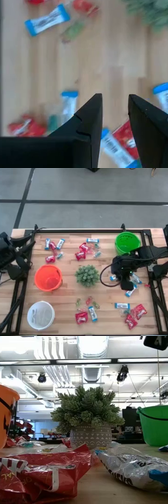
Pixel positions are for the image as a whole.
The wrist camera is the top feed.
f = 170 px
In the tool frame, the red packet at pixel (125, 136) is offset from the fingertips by 0.032 metres right, 0.171 metres down and 0.166 metres forward.
